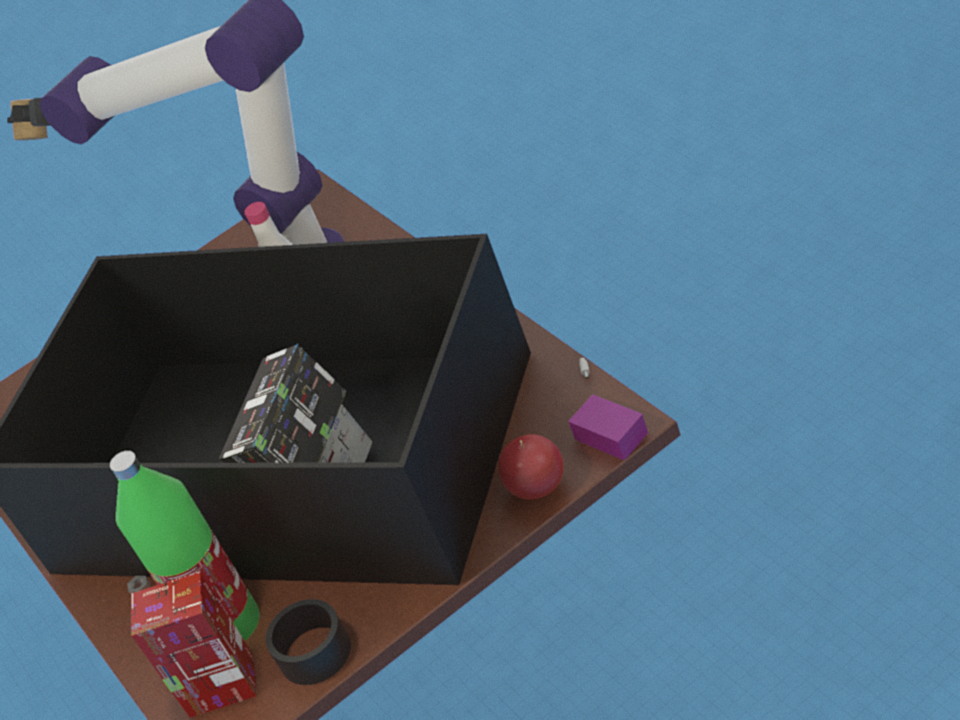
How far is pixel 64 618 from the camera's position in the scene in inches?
130.25

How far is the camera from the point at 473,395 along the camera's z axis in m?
2.064

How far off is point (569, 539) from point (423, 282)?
1.005 m

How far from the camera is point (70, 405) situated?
7.432 feet

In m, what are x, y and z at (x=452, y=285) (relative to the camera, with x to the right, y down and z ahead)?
(-0.037, -0.100, 2.198)

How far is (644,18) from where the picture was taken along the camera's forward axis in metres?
4.271

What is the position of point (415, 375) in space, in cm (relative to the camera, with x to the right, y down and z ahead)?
(-9.0, 2.2, 229.8)

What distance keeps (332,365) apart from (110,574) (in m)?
0.433

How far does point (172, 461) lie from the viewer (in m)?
2.315

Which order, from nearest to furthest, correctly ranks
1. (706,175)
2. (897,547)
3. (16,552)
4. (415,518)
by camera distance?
(415,518) → (897,547) → (16,552) → (706,175)

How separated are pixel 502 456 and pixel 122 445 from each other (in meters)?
0.634

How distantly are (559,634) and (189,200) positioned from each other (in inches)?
72.96

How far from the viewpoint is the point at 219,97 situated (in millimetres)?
4601

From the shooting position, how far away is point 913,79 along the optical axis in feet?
12.366

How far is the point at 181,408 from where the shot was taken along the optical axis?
239.3 cm

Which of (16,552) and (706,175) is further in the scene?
(706,175)

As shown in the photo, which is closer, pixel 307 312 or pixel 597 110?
pixel 307 312
